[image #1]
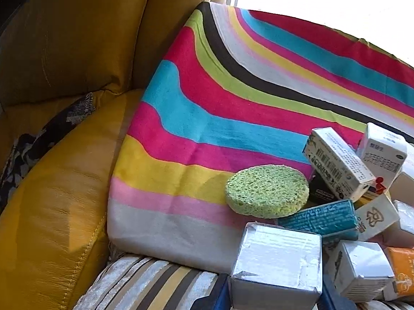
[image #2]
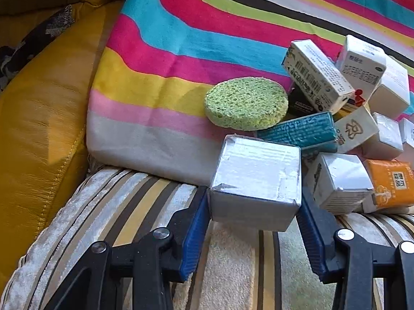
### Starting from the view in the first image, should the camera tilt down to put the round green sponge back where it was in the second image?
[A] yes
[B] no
[A] yes

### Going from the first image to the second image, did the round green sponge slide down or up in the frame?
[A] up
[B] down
[A] up

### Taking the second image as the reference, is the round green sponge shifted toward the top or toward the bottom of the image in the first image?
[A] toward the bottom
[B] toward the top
[A] toward the bottom

